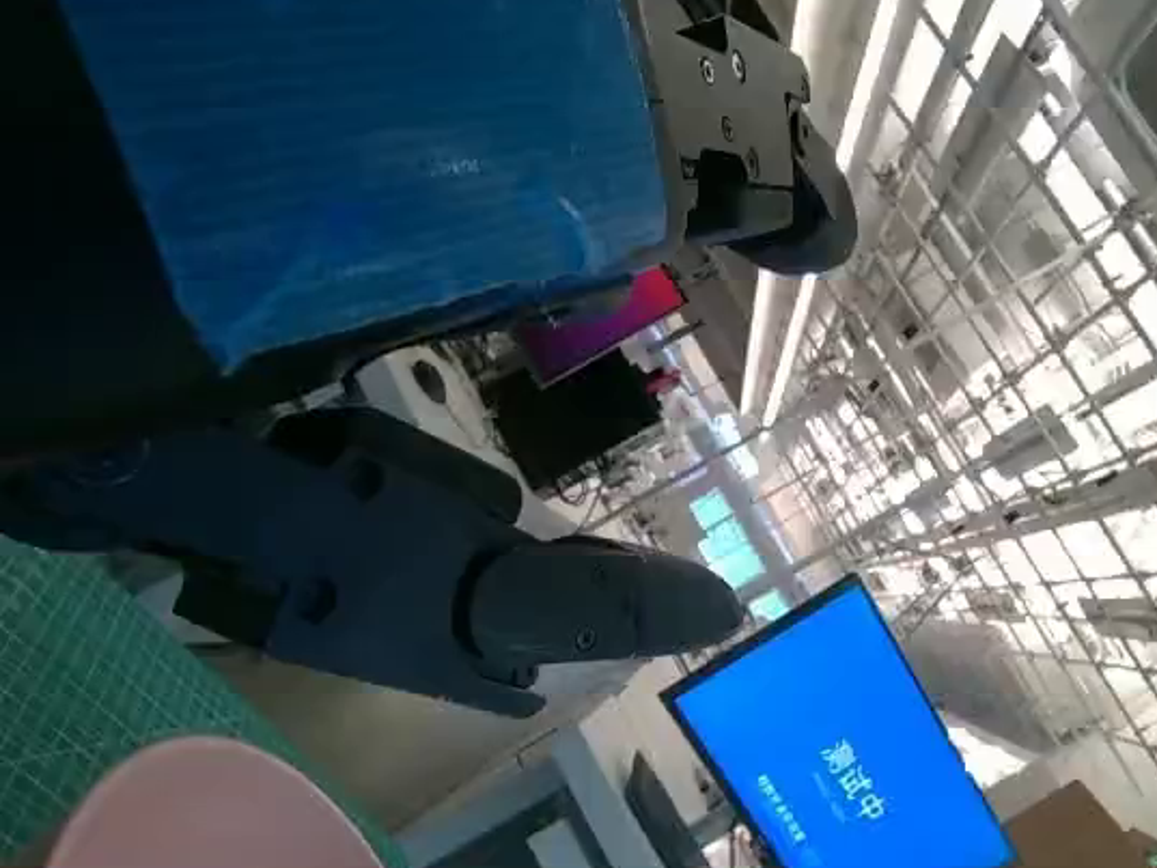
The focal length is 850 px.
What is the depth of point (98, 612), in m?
0.42
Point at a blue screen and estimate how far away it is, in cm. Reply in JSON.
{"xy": [839, 765], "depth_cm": 121.2}
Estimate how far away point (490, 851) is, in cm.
111.1
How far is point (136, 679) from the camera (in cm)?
42.1
